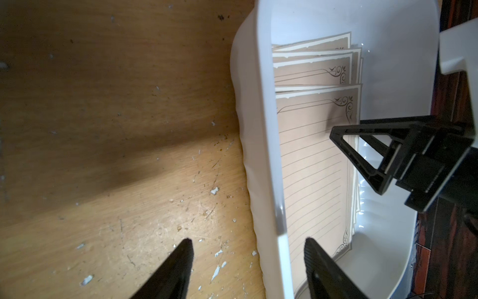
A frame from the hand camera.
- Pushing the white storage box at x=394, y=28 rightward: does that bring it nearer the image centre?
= no
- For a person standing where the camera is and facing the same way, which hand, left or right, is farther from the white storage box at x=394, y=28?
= left
